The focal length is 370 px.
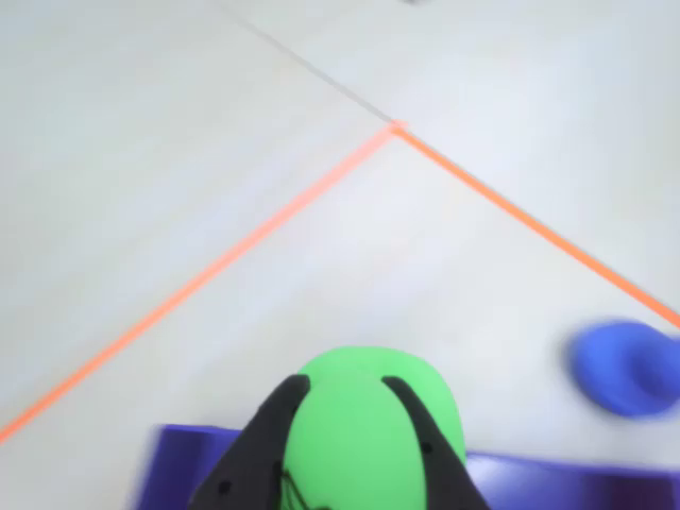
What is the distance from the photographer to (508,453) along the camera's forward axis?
19.8 centimetres
